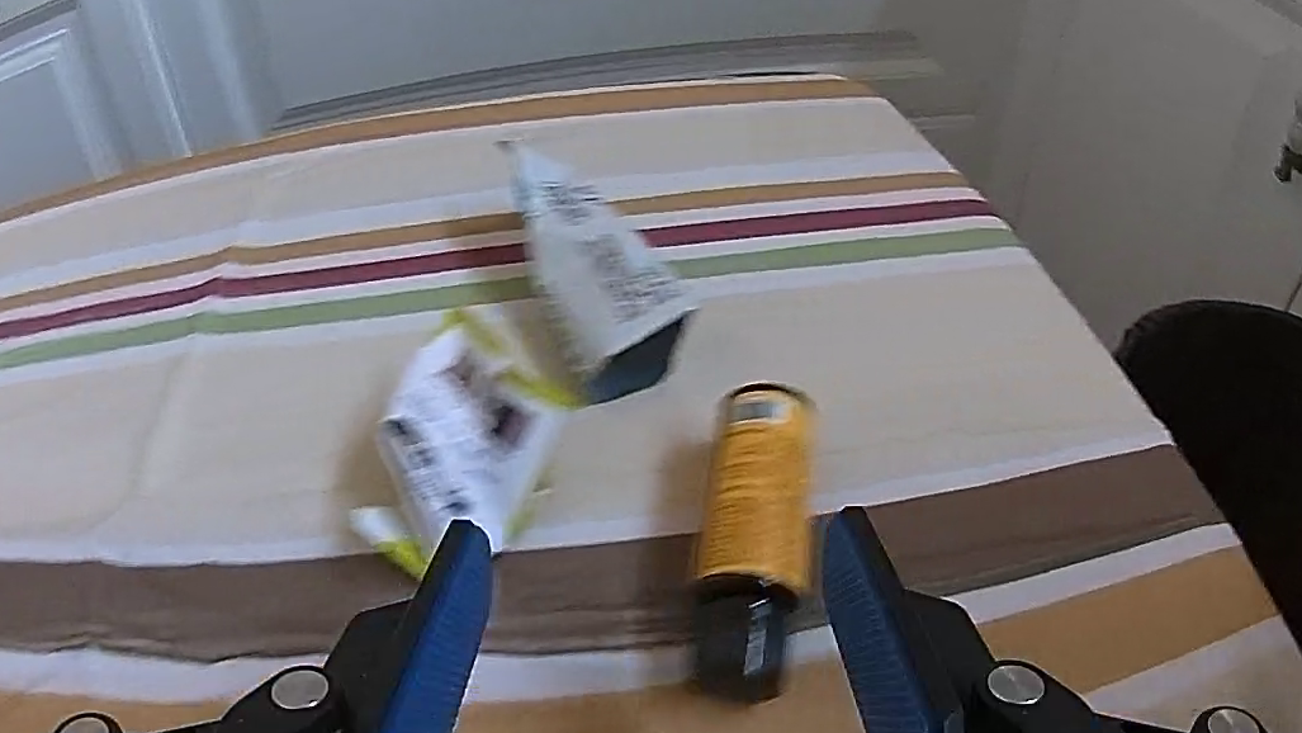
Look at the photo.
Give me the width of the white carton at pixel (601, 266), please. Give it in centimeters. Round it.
I'd say 4 centimeters.
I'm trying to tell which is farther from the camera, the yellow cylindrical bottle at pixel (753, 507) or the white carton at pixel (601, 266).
I'd go with the white carton.
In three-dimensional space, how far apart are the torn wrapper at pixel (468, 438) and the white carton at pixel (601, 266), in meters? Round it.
Looks like 0.07 meters.
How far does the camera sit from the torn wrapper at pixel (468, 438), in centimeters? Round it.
The torn wrapper at pixel (468, 438) sits about 17 centimeters away.
